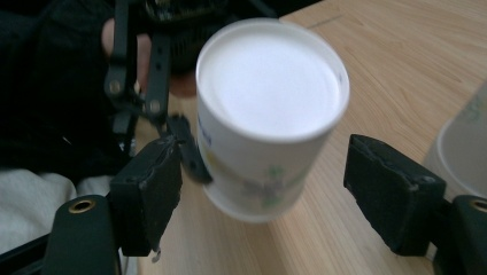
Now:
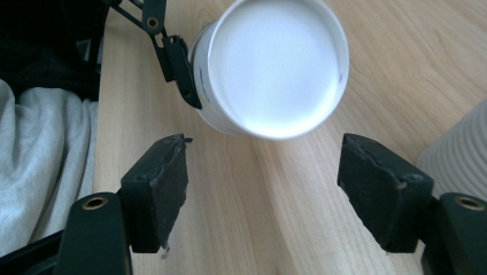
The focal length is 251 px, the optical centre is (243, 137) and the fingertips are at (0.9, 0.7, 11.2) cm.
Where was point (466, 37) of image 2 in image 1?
[426, 91]
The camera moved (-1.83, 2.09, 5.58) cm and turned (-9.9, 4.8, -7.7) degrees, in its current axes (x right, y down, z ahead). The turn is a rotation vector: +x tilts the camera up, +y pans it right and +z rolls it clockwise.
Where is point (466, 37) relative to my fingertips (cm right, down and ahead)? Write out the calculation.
In image 1: (426, 91)
Lens distortion: small
Without the rotation = (426, 91) rotated by (9.9, -4.8, 7.7) degrees = (409, 72)
Shift in x = 409 − 466 = -57 px
Pixels from centre = 409 − 243 = 166 px
Depth = (focal length × move right − pixels from centre × move ahead) / shift = (251 × (-1.83) − 166 × 5.58) / (-57) = (-459.33 − 926.28) / (-57) = -1385.61 / (-57) = 24.3 cm
Right of the camera ≈ 21.9 cm
Down from the camera ≈ -9.8 cm
Offset = (right, down, depth) − fingertips = (21.9, -9.8, 24.3) − (0.9, 0.7, 11.2) = (21.0, -10.5, 13.1) cm
Would closing now pinch that exact spot? no
